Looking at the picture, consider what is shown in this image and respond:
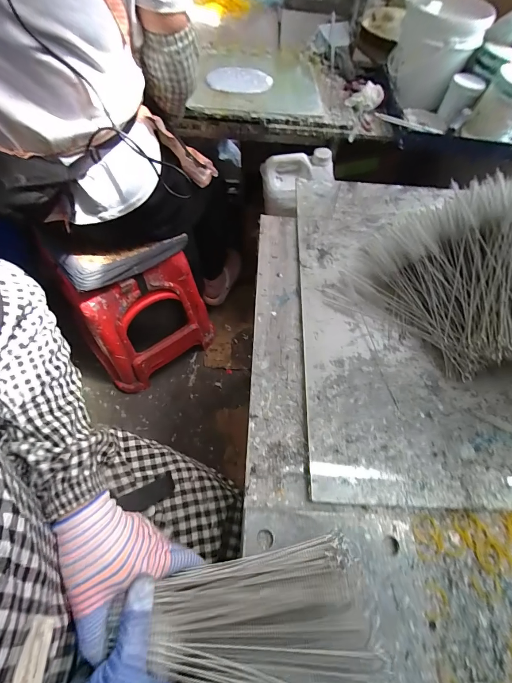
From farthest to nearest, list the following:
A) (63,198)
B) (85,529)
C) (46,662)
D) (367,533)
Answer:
(63,198), (367,533), (85,529), (46,662)

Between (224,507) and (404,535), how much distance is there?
23.3cm

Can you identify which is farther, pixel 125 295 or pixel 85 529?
pixel 125 295

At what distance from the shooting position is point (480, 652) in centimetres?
32.0

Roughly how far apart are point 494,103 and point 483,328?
567mm

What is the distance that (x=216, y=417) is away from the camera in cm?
108.7

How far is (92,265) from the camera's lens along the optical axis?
68.9 cm

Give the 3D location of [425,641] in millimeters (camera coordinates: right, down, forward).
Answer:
(165, 292, 315)

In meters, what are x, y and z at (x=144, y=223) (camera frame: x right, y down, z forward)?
(-0.236, -0.249, 0.664)

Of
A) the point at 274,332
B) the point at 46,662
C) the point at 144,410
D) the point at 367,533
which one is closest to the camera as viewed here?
the point at 46,662

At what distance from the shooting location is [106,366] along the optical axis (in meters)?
1.039

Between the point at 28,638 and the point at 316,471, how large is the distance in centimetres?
28.3

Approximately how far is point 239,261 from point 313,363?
0.864 meters

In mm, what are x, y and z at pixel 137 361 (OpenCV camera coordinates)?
(-373, 62, 1002)

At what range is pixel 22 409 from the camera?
307 millimetres

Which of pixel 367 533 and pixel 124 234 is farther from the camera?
pixel 124 234

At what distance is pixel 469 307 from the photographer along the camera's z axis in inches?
16.69

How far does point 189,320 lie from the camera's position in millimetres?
1042

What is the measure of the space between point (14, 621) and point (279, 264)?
49.7 centimetres

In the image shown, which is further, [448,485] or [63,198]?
[63,198]

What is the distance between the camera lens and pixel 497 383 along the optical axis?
17.45 inches

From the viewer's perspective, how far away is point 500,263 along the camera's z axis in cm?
40.3

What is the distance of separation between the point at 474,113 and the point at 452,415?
68.5cm
